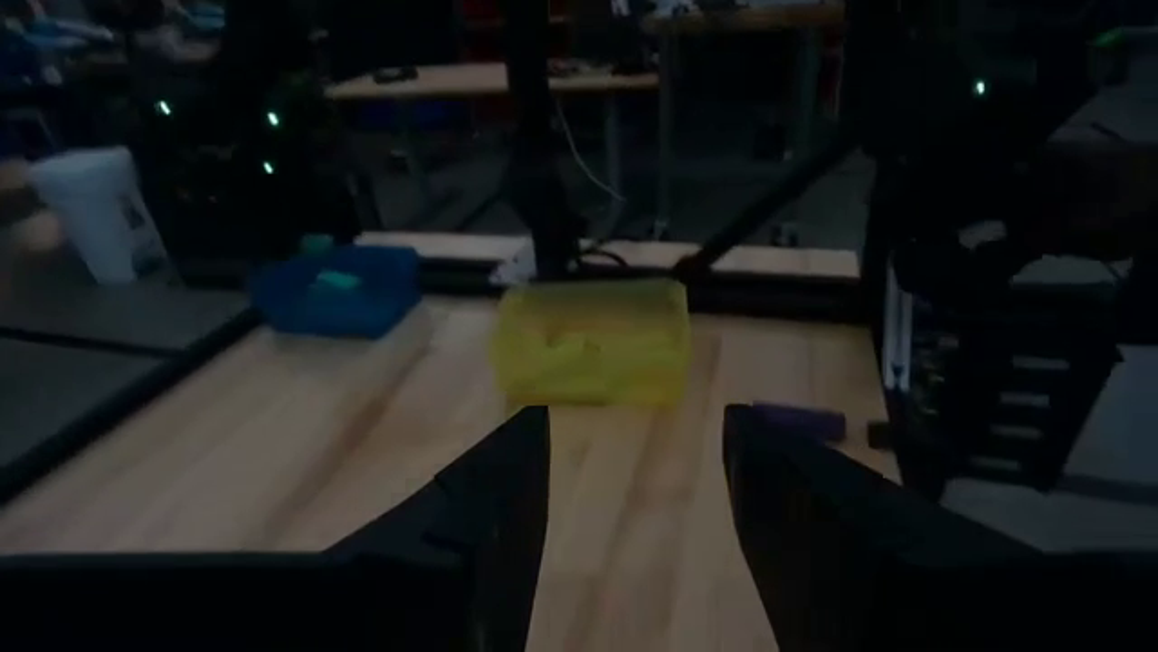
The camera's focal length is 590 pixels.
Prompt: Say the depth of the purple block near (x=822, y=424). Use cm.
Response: Its depth is about 48.6 centimeters.

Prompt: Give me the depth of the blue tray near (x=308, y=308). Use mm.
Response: I'd estimate 696 millimeters.

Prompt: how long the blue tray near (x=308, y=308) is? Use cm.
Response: It's 20.1 centimeters long.

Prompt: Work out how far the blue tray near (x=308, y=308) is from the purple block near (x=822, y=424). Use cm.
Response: Somewhere around 57.6 centimeters.

